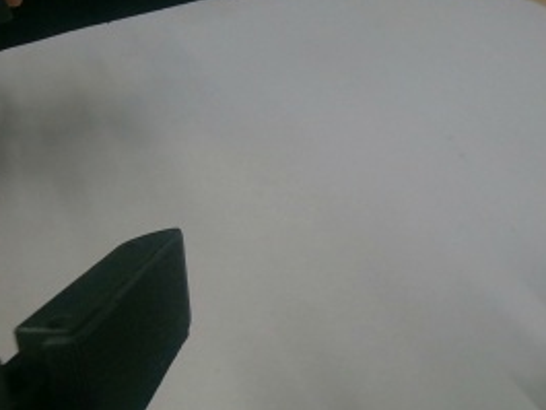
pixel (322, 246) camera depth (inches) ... 9.8
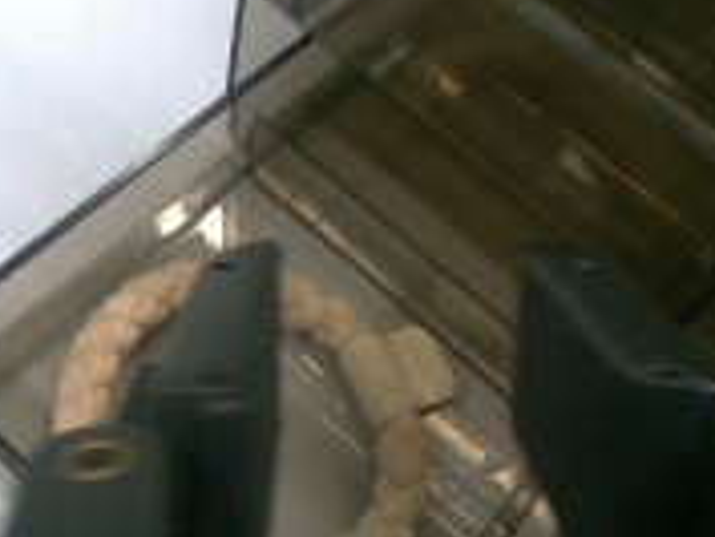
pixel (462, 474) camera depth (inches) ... 5.5
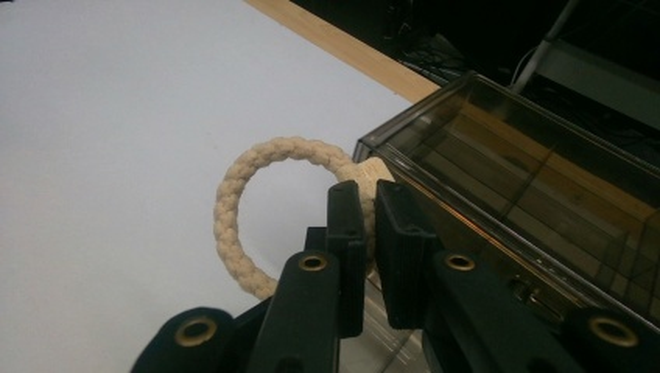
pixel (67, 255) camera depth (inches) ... 8.6
